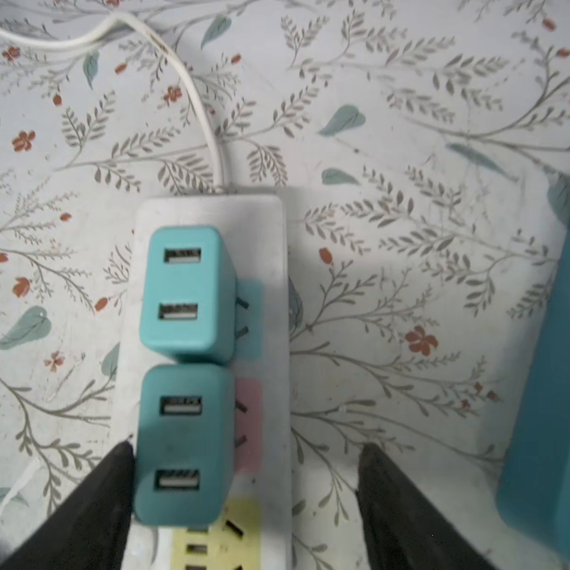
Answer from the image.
### Were both items moved onto the same ray from the camera without changing their distances, which would be the occluded one, the white power strip or the teal charger cube seen at column 184, row 458?
A: the teal charger cube
B: the white power strip
B

### First claim: the teal charger cube seen at column 184, row 458 is nearer the camera than the white power strip. Second claim: the white power strip is nearer the camera than the teal charger cube seen at column 184, row 458. Which is false, the first claim or the second claim?
A: the second claim
B: the first claim
A

